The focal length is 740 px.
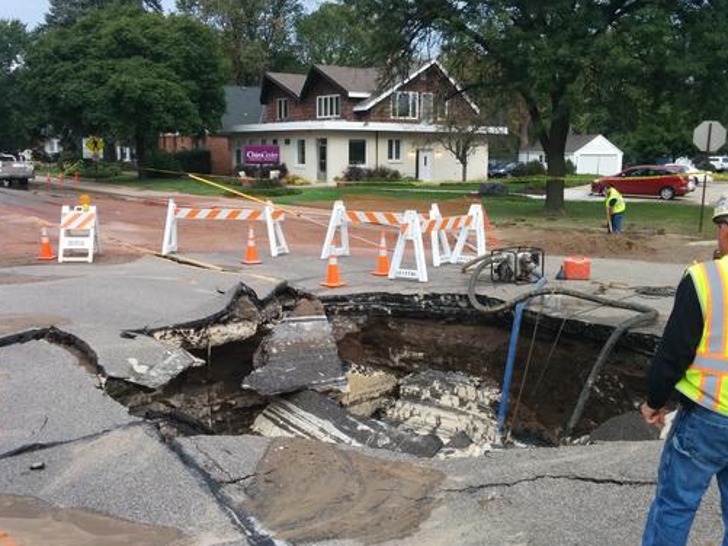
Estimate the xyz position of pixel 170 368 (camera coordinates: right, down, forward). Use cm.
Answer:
(-180, 88, 692)

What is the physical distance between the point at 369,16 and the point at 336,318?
17722 mm

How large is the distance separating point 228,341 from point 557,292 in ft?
12.8

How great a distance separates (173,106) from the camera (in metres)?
40.6

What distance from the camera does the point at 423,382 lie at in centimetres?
866

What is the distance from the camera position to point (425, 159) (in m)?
47.0

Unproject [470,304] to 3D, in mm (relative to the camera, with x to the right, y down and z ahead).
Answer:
(1433, 420, 9974)

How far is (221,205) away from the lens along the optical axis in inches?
1121

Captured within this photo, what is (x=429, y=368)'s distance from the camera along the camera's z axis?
926 cm

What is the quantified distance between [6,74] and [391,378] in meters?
56.5

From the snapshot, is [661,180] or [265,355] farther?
[661,180]

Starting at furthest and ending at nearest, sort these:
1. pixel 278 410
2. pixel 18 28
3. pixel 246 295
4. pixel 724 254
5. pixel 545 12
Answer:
pixel 18 28
pixel 545 12
pixel 246 295
pixel 278 410
pixel 724 254

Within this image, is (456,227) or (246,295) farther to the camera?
(456,227)

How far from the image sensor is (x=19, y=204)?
1106 inches

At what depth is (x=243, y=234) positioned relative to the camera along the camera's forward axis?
18.8 metres

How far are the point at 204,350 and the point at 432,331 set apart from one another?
10.3ft

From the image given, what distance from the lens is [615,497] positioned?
14.4 ft

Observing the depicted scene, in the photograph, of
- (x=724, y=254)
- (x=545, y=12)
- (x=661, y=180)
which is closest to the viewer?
(x=724, y=254)

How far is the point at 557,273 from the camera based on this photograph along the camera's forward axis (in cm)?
1274

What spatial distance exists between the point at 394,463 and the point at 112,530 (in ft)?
5.86

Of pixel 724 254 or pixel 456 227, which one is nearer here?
pixel 724 254

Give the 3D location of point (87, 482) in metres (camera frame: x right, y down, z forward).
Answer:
(-1.66, 1.26, 4.50)

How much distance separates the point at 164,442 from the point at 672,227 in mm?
20465
